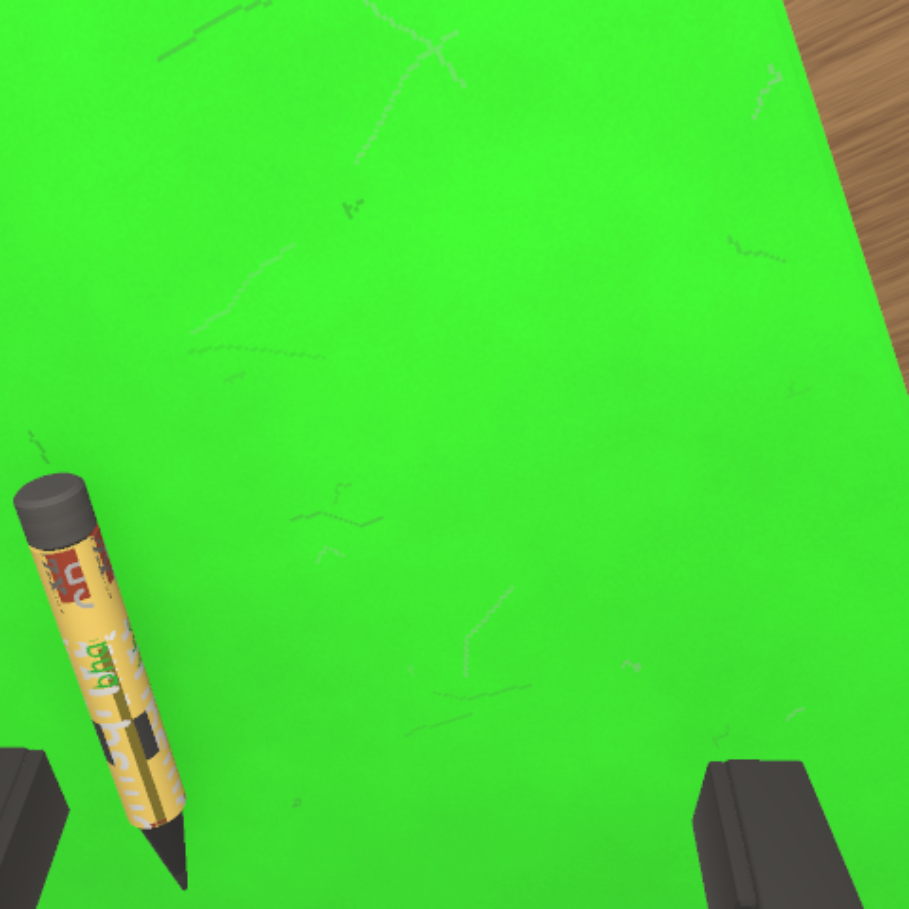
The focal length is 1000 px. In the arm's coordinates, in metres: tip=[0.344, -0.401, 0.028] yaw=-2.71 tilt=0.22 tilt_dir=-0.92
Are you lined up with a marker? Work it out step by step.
Marker: at (105, 658)
Going straight down, the gripper lands at: (426, 494)
Offset right in the picture ≈ -0.062 m
Offset up in the picture ≈ -0.033 m
Picture right, in the arm's axes = (cos(yaw), sin(yaw)) = (cos(-2.71), sin(-2.71)) = (-0.908, -0.418)
Picture up, in the arm's axes = (-sin(yaw), cos(yaw)) = (0.418, -0.908)
Move = offset right × picture right + offset up × picture up = -0.062 × (-0.908, -0.418) + (-0.033) × (0.418, -0.908) = (0.043, 0.056) m
New position = tip + move = (0.344, -0.401) + (0.043, 0.056) = (0.387, -0.345) m
Length of the move = √(0.043² + 0.056²) = 0.071 m
Lined up (within 0.02 m)? 0.071 ≥ 0.02, so no
